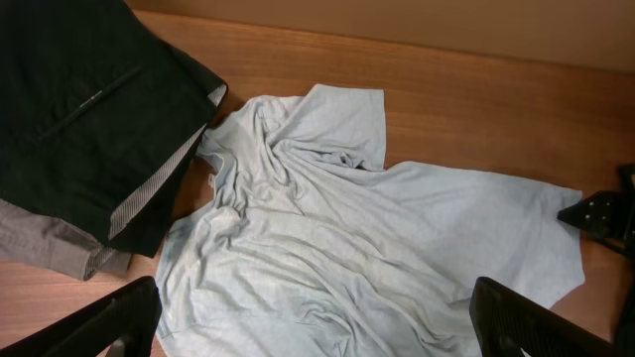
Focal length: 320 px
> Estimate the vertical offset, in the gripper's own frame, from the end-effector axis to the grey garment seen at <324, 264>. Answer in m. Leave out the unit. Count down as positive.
0.229
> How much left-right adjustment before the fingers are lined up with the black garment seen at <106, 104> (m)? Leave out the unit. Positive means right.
-0.227
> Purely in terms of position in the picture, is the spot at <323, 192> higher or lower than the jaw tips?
Higher.
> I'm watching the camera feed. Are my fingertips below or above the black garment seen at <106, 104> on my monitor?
Below.
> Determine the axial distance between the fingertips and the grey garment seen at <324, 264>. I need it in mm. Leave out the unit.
277
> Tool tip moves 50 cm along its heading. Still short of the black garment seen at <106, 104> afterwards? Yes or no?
No.
